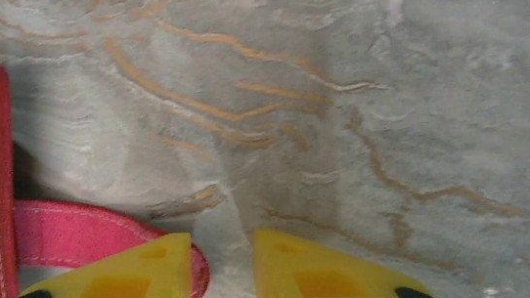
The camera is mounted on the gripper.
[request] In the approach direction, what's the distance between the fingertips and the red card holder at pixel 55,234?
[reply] 0.018 meters
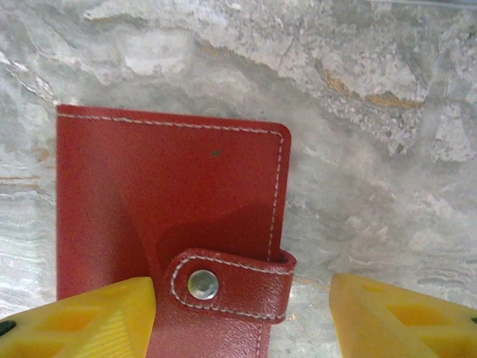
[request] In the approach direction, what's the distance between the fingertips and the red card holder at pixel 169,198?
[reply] 0.011 meters
